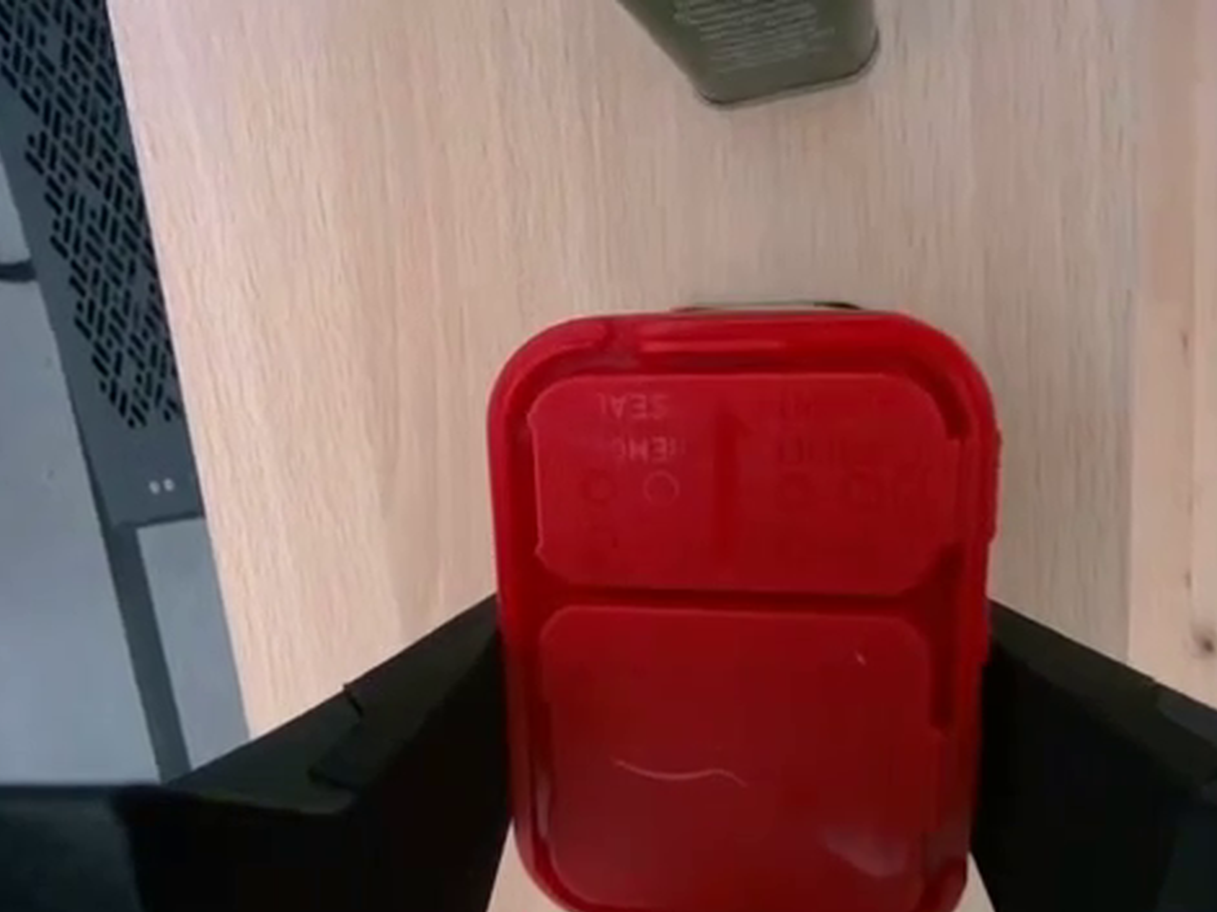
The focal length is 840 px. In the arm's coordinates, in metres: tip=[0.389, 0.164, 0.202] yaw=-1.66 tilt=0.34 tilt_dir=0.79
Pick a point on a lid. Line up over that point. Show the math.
Lid: pixel (525, 698)
Where the gripper would land: (735, 619)
Offset right in the picture ≈ -0.016 m
Offset up in the picture ≈ 0.000 m
Picture right, in the arm's axes = (cos(yaw), sin(yaw)) = (cos(-1.66), sin(-1.66)) = (-0.089, -0.996)
Picture up, in the arm's axes = (-sin(yaw), cos(yaw)) = (0.996, -0.089)
Move = offset right · picture right + offset up · picture up = -0.016 · (-0.089, -0.996) + 0.000 · (0.996, -0.089) = (0.001, 0.016) m
New position = tip + move = (0.389, 0.164) + (0.001, 0.016) = (0.390, 0.180) m
Distance to move = √(0.001² + 0.016²) = 0.016 m
Lined up before the move (within 0.02 m)? 0.016 < 0.02, so yes
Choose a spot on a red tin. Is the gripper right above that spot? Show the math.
Red tin: pixel (742, 621)
Where the gripper would land: (735, 619)
Offset right in the picture ≈ 0.006 m
Offset up in the picture ≈ 0.010 m
Picture right, in the arm's axes = (cos(yaw), sin(yaw)) = (cos(-1.66), sin(-1.66)) = (-0.089, -0.996)
Picture up, in the arm's axes = (-sin(yaw), cos(yaw)) = (0.996, -0.089)
Move = offset right · picture right + offset up · picture up = 0.006 · (-0.089, -0.996) + 0.010 · (0.996, -0.089) = (0.009, -0.007) m
New position = tip + move = (0.389, 0.164) + (0.009, -0.007) = (0.398, 0.157) m
Distance to move = √(0.009² + (-0.007)²) = 0.011 m
Lined up (within 0.02 m)? 0.011 < 0.02, so yes
